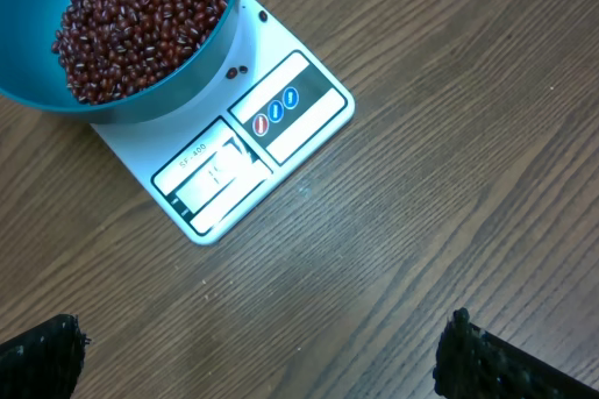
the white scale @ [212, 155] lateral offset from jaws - 1.5 inches left
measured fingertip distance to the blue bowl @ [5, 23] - 10.2 inches
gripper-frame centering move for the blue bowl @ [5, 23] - 6.4 inches left, 2.8 inches up
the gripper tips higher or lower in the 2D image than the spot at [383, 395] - higher
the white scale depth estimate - 10.4 inches
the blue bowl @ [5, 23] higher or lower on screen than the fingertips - higher
